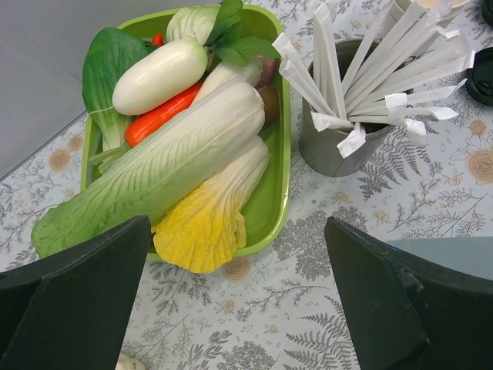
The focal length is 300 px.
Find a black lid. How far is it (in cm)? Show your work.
Position in the image: (480, 75)
Edges: (479, 52), (479, 102)
Size in the image = 102 − 52 = 50 px
Physical size ≈ 7.3 cm
Depth = focal length × physical size / size in the image = 300 × 7.3 / 50 = 43.8 cm
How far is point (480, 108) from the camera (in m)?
0.420
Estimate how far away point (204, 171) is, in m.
0.340
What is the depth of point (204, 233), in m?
0.326
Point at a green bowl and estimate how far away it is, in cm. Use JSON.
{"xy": [264, 212], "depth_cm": 43.3}
